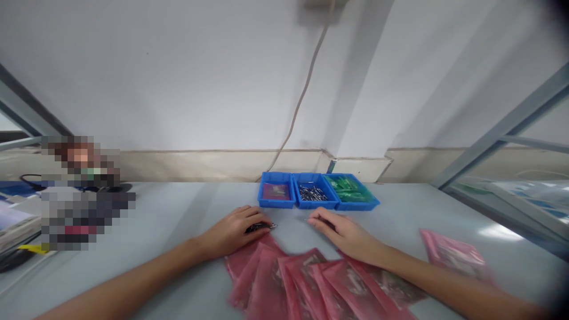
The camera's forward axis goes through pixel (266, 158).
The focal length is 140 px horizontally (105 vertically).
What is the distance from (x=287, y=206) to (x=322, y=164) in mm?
270

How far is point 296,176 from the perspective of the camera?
18.20 inches

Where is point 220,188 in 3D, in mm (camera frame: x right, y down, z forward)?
(-150, 130, 461)

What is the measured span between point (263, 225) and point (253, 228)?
0.025 metres

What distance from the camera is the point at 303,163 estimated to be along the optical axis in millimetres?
530

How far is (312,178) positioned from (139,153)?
2.083 feet

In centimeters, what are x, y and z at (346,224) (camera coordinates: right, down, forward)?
(15.0, 16.1, 26.0)

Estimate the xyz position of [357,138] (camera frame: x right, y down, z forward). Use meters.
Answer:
(0.259, -0.076, 0.394)

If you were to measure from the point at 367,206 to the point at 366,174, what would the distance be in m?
0.163

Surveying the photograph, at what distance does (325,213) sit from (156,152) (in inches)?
23.36

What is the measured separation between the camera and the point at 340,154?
43.0 cm

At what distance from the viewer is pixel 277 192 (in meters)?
0.430

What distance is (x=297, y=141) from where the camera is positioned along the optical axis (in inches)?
19.10

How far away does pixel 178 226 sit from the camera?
1.116 ft

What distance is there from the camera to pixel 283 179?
0.479 metres

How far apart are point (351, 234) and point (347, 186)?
7.95 inches

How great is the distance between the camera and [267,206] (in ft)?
1.231

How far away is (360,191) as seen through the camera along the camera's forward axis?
0.387 meters
